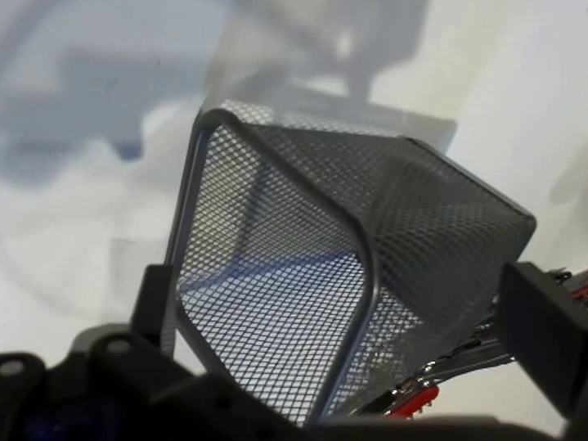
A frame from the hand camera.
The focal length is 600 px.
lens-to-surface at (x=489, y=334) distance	39.7 cm
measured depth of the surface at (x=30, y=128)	18.6 cm
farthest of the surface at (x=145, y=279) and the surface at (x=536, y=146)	the surface at (x=536, y=146)
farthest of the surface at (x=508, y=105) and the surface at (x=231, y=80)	the surface at (x=508, y=105)
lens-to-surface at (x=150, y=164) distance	21.7 cm
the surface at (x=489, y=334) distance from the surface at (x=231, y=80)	26.4 cm
